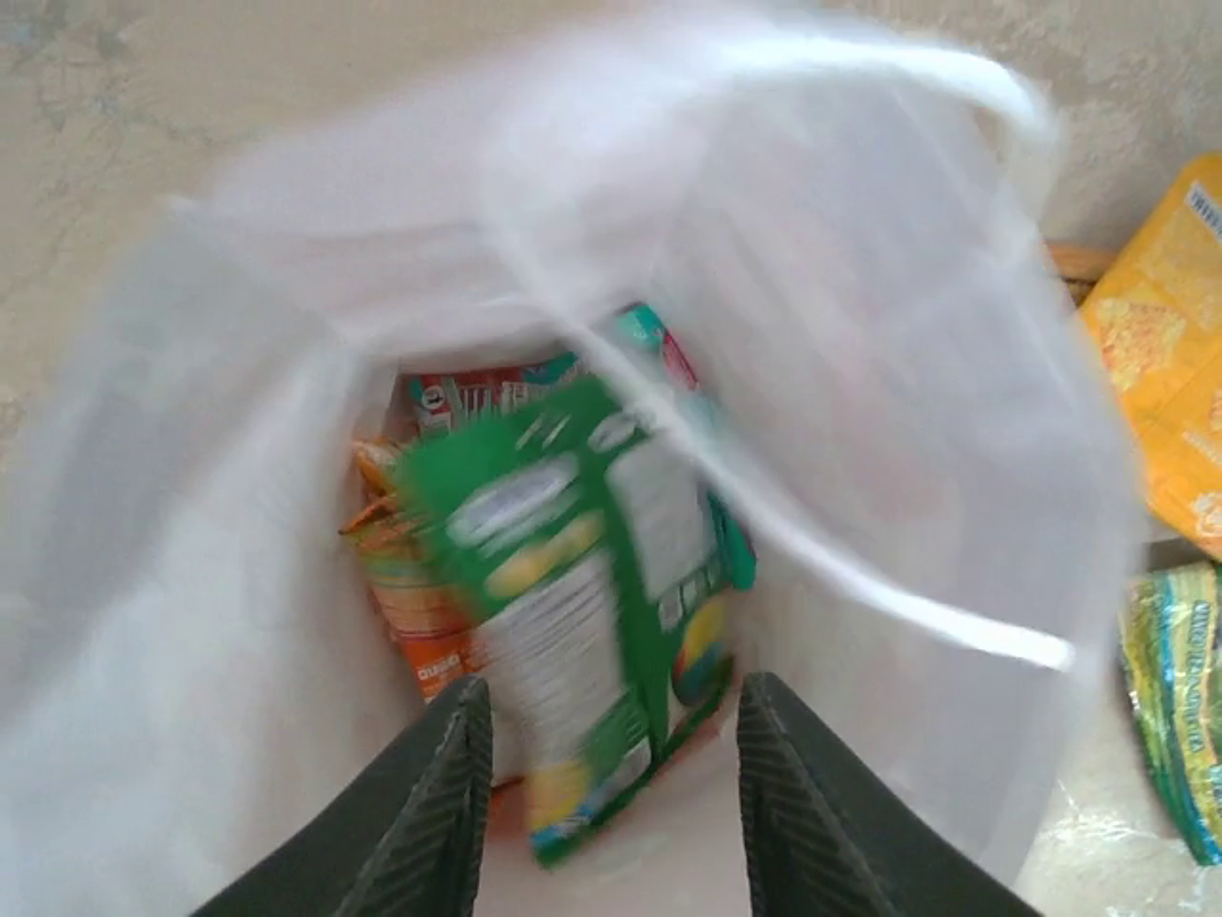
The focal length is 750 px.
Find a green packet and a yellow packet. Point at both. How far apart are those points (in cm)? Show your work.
Green packet: pixel (1169, 629), depth ~ 33.9 cm
Yellow packet: pixel (1152, 314), depth ~ 33.4 cm
Difference in the image plane ~ 14.5 cm
Depth difference = 33.9 - 33.4 = 0.5 cm
Straight-line distance = sqrt(difference in the image plane**2 + depth difference**2) = sqrt(14.5**2 + 0.5**2) = 14.5 cm
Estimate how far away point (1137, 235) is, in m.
0.34
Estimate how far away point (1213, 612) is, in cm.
33.5
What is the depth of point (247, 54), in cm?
40.0
